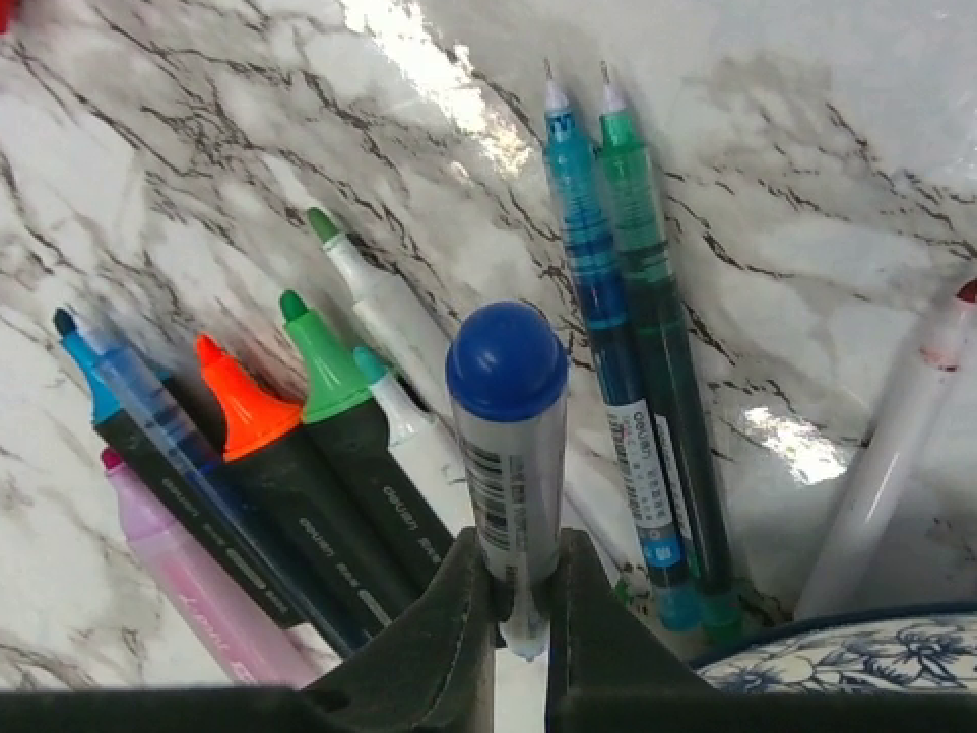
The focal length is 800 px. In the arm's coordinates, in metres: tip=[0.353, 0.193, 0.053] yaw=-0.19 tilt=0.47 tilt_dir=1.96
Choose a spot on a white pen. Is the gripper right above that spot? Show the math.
White pen: pixel (421, 445)
Where the gripper would land: (579, 458)
Offset right in the picture ≈ -0.028 m
Offset up in the picture ≈ 0.010 m
Picture right, in the arm's axes = (cos(yaw), sin(yaw)) = (cos(-0.19), sin(-0.19)) = (0.982, -0.189)
Picture up, in the arm's axes = (-sin(yaw), cos(yaw)) = (0.189, 0.982)
Move = offset right · picture right + offset up · picture up = -0.028 · (0.982, -0.189) + 0.010 · (0.189, 0.982) = (-0.026, 0.015) m
New position = tip + move = (0.353, 0.193) + (-0.026, 0.015) = (0.327, 0.208) m
Distance to move = √((-0.026)² + 0.015²) = 0.030 m
Lined up (within 0.02 m)? 0.030 ≥ 0.02, so no
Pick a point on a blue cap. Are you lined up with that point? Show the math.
Blue cap: pixel (506, 360)
Where the gripper would land: (579, 458)
Offset right in the picture ≈ 0.015 m (as if seen from straight overhead; perspective puts the point's pixel left of the landing spot)
Offset up in the picture ≈ 0.057 m
Picture right, in the arm's axes = (cos(yaw), sin(yaw)) = (cos(-0.19), sin(-0.19)) = (0.982, -0.189)
Picture up, in the arm's axes = (-sin(yaw), cos(yaw)) = (0.189, 0.982)
Move = offset right · picture right + offset up · picture up = 0.015 · (0.982, -0.189) + 0.057 · (0.189, 0.982) = (0.026, 0.053) m
New position = tip + move = (0.353, 0.193) + (0.026, 0.053) = (0.379, 0.246) m
Distance to move = √(0.026² + 0.053²) = 0.059 m
Lined up (within 0.02 m)? 0.059 ≥ 0.02, so no
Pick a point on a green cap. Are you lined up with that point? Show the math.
Green cap: pixel (340, 386)
Where the gripper would land: (579, 458)
Offset right in the picture ≈ -0.048 m
Offset up in the picture ≈ 0.018 m
Picture right, in the arm's axes = (cos(yaw), sin(yaw)) = (cos(-0.19), sin(-0.19)) = (0.982, -0.189)
Picture up, in the arm's axes = (-sin(yaw), cos(yaw)) = (0.189, 0.982)
Move = offset right · picture right + offset up · picture up = -0.048 · (0.982, -0.189) + 0.018 · (0.189, 0.982) = (-0.044, 0.027) m
New position = tip + move = (0.353, 0.193) + (-0.044, 0.027) = (0.309, 0.220) m
Distance to move = √((-0.044)² + 0.027²) = 0.052 m
Lined up (within 0.02 m)? 0.052 ≥ 0.02, so no
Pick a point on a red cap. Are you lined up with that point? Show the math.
Red cap: pixel (258, 417)
Where the gripper would land: (579, 458)
Offset right in the picture ≈ -0.073 m
Offset up in the picture ≈ 0.007 m
Picture right, in the arm's axes = (cos(yaw), sin(yaw)) = (cos(-0.19), sin(-0.19)) = (0.982, -0.189)
Picture up, in the arm's axes = (-sin(yaw), cos(yaw)) = (0.189, 0.982)
Move = offset right · picture right + offset up · picture up = -0.073 · (0.982, -0.189) + 0.007 · (0.189, 0.982) = (-0.070, 0.021) m
New position = tip + move = (0.353, 0.193) + (-0.070, 0.021) = (0.283, 0.214) m
Distance to move = √((-0.070)² + 0.021²) = 0.073 m
Lined up (within 0.02 m)? 0.073 ≥ 0.02, so no
